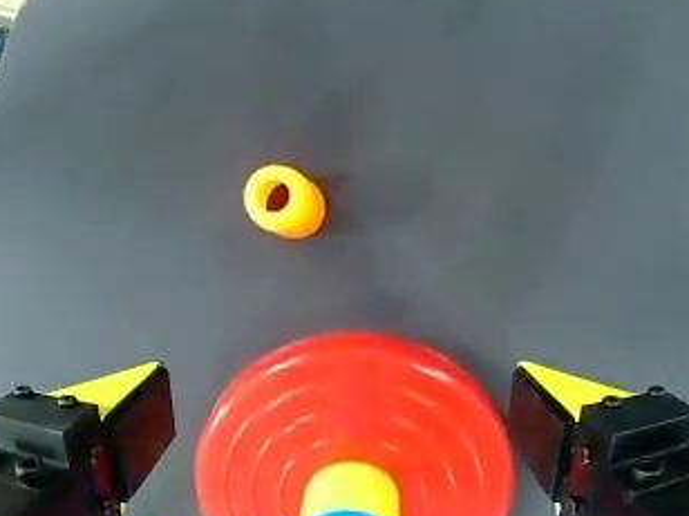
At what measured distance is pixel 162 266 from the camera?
0.253 m

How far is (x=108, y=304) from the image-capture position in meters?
0.256

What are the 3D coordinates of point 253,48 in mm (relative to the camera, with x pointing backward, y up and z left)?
(-249, 120, 53)

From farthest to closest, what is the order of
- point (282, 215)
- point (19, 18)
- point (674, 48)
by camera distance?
1. point (19, 18)
2. point (674, 48)
3. point (282, 215)

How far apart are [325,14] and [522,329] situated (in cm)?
20.8

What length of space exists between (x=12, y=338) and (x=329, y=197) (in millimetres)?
237

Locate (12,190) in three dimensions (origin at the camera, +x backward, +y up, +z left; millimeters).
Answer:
(-262, 39, 226)

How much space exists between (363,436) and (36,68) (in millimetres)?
315

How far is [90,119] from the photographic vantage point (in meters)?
0.257

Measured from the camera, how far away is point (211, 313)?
0.821 feet

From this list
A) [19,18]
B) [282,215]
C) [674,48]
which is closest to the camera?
[282,215]

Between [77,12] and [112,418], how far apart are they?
11.96 inches

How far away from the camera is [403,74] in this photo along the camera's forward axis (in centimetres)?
24.2

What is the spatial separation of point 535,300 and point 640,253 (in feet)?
0.231

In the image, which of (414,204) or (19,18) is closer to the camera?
(414,204)

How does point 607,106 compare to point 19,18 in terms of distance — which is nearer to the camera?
point 607,106

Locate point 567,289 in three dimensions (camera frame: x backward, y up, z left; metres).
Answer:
(-0.235, -0.019, -0.119)

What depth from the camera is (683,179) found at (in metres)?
0.228

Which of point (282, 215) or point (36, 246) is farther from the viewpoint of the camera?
point (36, 246)

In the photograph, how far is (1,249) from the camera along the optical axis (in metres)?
0.263

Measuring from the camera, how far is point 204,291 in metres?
0.251

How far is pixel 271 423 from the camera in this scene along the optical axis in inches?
8.80

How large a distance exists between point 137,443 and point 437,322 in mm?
177
